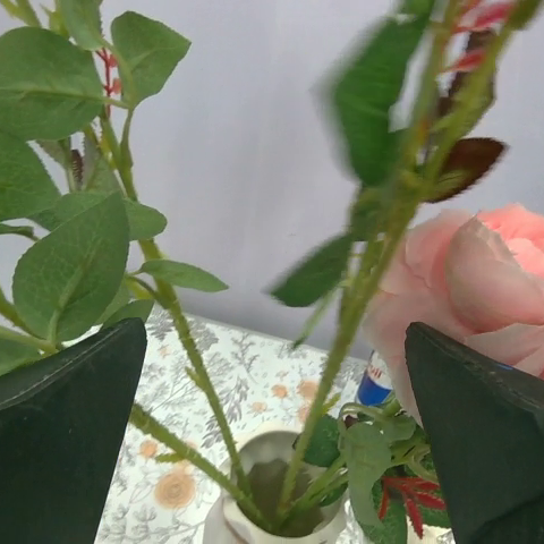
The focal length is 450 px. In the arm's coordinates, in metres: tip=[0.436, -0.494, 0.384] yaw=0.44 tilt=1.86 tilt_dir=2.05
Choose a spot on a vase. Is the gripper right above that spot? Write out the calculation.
Vase: at (270, 499)
Where the gripper would land: (244, 516)
Error right in the picture ≈ 0.014 m
Error up in the picture ≈ 0.016 m
Picture right, in the arm's axes = (cos(yaw), sin(yaw)) = (cos(0.44), sin(0.44)) = (0.905, 0.426)
Picture up, in the arm's axes = (-sin(yaw), cos(yaw)) = (-0.426, 0.905)
Move = error right × picture right + error up × picture up = 0.014 × (0.905, 0.426) + 0.016 × (-0.426, 0.905) = (0.006, 0.020) m
Target = tip + move = (0.436, -0.494) + (0.006, 0.020) = (0.442, -0.474) m
Length of the move = √(0.006² + 0.020²) = 0.021 m
Lined up (within 0.02 m)? 0.021 ≥ 0.02, so no
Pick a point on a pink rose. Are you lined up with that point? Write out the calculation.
Pink rose: at (502, 295)
Where the gripper would land: (244, 516)
Error right in the picture ≈ 0.052 m
Error up in the picture ≈ -0.026 m (measured parallel to the ground, though from here the point appears above the landing spot)
Picture right, in the arm's axes = (cos(yaw), sin(yaw)) = (cos(0.44), sin(0.44)) = (0.905, 0.426)
Picture up, in the arm's axes = (-sin(yaw), cos(yaw)) = (-0.426, 0.905)
Move = error right × picture right + error up × picture up = 0.052 × (0.905, 0.426) + (-0.026) × (-0.426, 0.905) = (0.058, -0.001) m
Target = tip + move = (0.436, -0.494) + (0.058, -0.001) = (0.494, -0.495) m
Length of the move = √(0.058² + (-0.001)²) = 0.058 m
Lined up (within 0.02 m)? 0.058 ≥ 0.02, so no
